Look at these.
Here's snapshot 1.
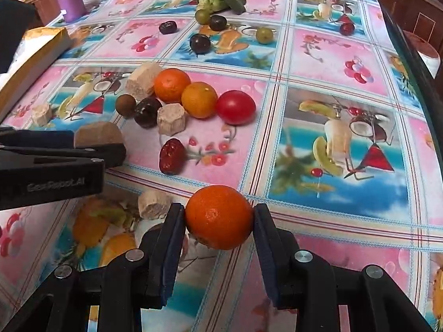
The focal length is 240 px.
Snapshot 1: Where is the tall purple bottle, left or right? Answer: Left
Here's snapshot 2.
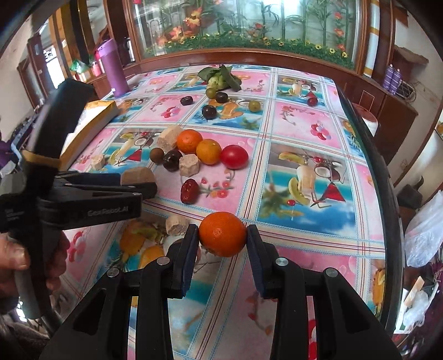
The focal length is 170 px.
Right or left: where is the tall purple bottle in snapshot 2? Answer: Left
